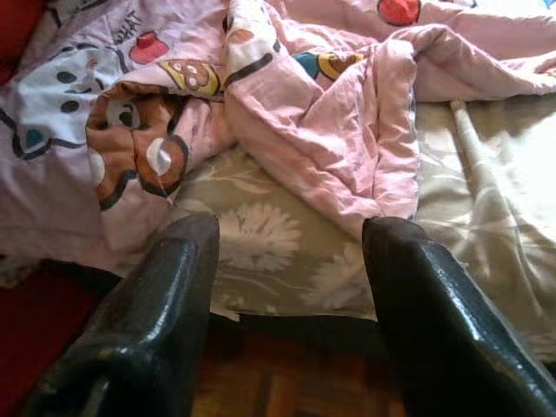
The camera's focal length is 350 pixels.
Where along the depth axis is pixel (336, 301), counting from the camera?
a: 87 mm
b: 149 mm
c: 440 mm
d: 256 mm
c
How long would a straight line from pixel (94, 76) to pixel (349, 169) be?
a: 633 mm
b: 371 mm
c: 1081 mm
b
Pixel (94, 76) is how far from the camera?
a: 262 mm
b: 478 mm
b
distance from camera to pixel (58, 61)?
a: 493 mm
b: 5107 mm
c: 1074 mm
d: 2342 mm
a
Work out how far pixel (313, 396) is from the camera's viewpoint.
a: 1598 mm
b: 3405 mm
c: 7254 mm
d: 750 mm
d
Can you tell if pixel (163, 16) is closer to the camera than pixel (109, 167)?
a: No
b: Yes
a
Next, the distance between pixel (109, 167) and pixel (336, 301).
a: 181 mm
b: 523 mm
c: 307 mm
d: 106 mm
c
